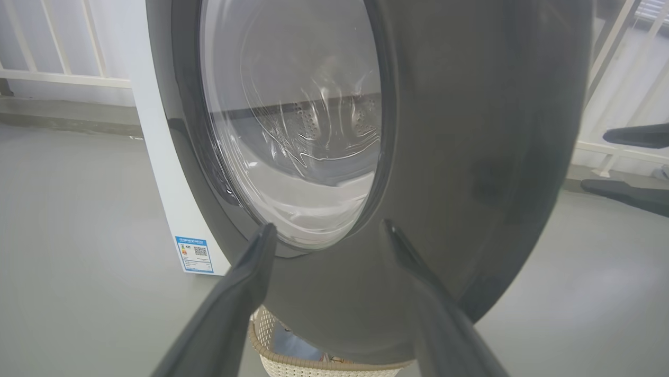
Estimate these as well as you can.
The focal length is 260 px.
- point <118, 362> depth (from camera): 45.3 centimeters
- Euclidean distance point <191, 256> to point <64, 342>: 27.6 centimeters
- point <574, 307> depth: 68.7 centimeters
- farther target (point <191, 256>, point <72, 44>): point <72, 44>
